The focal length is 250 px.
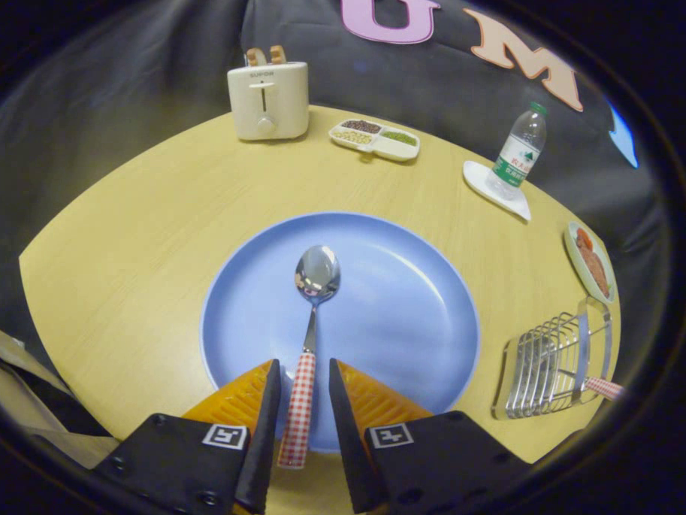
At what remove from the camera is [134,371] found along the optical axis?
131 mm

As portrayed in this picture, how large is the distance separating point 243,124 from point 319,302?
36.9 centimetres

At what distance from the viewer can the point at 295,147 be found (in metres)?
0.372

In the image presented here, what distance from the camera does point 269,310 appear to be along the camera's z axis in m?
0.180

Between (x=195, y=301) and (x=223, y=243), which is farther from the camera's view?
(x=223, y=243)

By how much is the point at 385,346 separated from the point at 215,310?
0.429 ft

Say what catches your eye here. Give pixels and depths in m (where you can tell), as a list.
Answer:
- cream toaster (268, 99): 0.300 m
- divided snack tray (376, 138): 0.399 m
- blue plate (400, 305): 0.199 m
- spoon (316, 272): 0.201 m
- small green dish (590, 261)
- yellow wooden table (125, 272): 0.188 m

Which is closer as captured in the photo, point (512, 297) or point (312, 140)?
point (512, 297)

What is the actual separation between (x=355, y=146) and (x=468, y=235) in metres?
0.242

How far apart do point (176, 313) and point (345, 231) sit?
0.584ft

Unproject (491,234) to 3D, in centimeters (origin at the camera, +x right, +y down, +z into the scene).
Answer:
(20.6, -3.8, 29.4)

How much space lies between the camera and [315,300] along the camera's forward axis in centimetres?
18.9

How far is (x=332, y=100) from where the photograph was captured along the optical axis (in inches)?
23.40

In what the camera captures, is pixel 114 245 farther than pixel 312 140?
No

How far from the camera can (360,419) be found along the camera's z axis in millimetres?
79

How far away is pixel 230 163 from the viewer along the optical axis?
1.067 feet

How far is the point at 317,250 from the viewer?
21.5cm

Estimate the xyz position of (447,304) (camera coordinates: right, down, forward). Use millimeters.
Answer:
(92, 46, 197)
